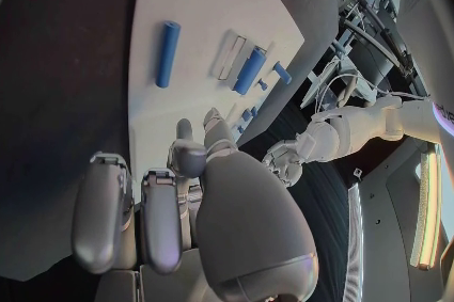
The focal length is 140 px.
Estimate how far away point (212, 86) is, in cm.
20.5
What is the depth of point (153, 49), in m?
0.11
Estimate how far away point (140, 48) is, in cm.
9.8
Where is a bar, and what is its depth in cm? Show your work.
Pixel: (166, 52)
Edges: (162, 88), (173, 21)
Size in pixels = sqrt((173 - 162)^2 + (88 - 21)^2) = 68 px
Real size ≈ 5.1 cm
Depth = focal length * real size / size in pixels = 140 * 5.1 / 68 = 10.5 cm
